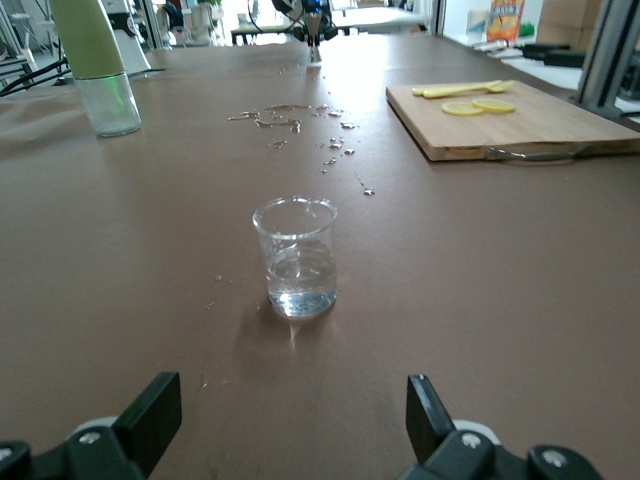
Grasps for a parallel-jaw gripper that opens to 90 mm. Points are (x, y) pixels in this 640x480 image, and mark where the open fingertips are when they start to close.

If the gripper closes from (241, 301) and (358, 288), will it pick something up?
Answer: No

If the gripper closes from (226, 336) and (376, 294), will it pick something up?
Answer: No

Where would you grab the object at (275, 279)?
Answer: [[244, 275], [351, 264]]

